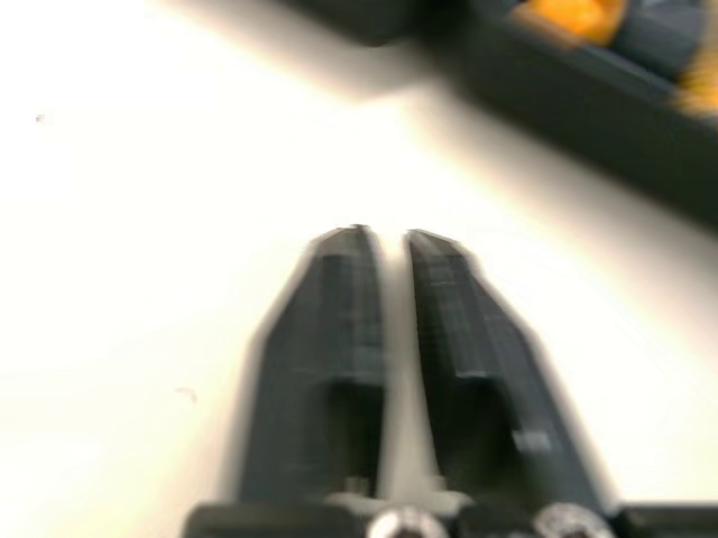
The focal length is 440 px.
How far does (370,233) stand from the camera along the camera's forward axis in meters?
0.096

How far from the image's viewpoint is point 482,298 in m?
0.069

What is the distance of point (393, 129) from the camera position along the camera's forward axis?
0.122 m

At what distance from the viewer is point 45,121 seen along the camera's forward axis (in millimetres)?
106

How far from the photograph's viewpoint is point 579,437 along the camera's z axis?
0.061 m

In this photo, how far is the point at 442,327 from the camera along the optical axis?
0.065m

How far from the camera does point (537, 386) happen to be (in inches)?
2.38

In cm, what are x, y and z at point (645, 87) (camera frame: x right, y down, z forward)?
(6.9, -4.4, 10.5)

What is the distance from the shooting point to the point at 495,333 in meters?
0.064

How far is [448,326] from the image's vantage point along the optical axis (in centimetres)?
6.4

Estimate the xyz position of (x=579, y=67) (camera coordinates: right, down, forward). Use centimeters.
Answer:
(5.3, -4.9, 10.6)

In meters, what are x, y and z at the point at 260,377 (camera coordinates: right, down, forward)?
(-0.014, 0.015, 0.061)
